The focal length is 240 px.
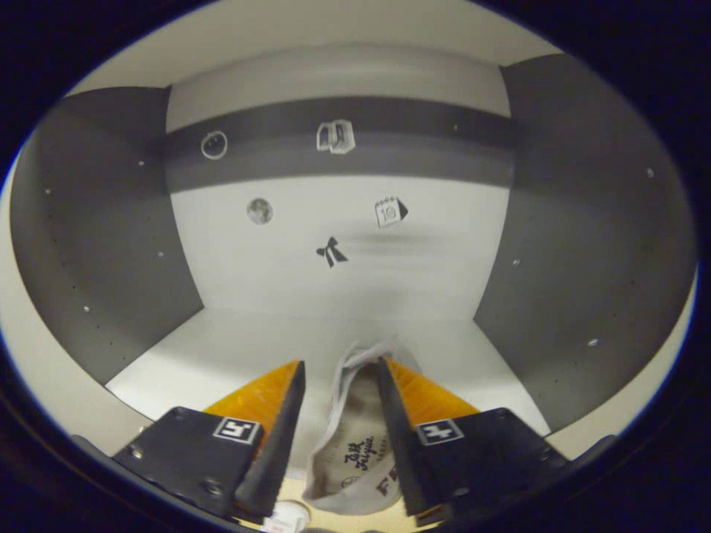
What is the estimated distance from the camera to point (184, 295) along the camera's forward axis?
314 mm

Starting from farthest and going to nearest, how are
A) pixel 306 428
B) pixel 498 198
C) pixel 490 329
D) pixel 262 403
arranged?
pixel 490 329 > pixel 498 198 > pixel 306 428 > pixel 262 403

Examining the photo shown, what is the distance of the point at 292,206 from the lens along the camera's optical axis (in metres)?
0.28

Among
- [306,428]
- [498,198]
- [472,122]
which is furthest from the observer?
[498,198]

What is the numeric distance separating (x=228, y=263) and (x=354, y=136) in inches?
10.53

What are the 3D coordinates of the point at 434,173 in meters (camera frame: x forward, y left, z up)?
(0.250, -0.094, 0.124)

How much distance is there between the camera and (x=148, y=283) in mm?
233

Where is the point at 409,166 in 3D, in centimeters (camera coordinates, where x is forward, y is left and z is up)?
(24.8, -6.4, 13.2)

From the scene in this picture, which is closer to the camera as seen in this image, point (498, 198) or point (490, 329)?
point (498, 198)

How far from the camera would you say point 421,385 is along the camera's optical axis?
0.360 ft

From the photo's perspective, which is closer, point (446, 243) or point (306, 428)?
point (306, 428)

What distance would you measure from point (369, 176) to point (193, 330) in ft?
1.18

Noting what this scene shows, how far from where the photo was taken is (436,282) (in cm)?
32.4

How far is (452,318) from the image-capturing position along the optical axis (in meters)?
0.36

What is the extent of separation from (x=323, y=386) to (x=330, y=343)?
84mm

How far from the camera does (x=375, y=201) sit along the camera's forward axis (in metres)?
0.27

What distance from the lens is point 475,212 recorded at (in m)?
0.27

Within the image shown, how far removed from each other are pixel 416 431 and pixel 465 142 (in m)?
0.31

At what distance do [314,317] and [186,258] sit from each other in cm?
24.2

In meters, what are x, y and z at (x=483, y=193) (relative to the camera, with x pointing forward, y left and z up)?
(0.255, -0.163, 0.104)

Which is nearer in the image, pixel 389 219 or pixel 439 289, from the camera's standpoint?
pixel 389 219

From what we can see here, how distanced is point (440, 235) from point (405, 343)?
0.17m

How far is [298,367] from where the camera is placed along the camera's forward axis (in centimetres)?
13.4
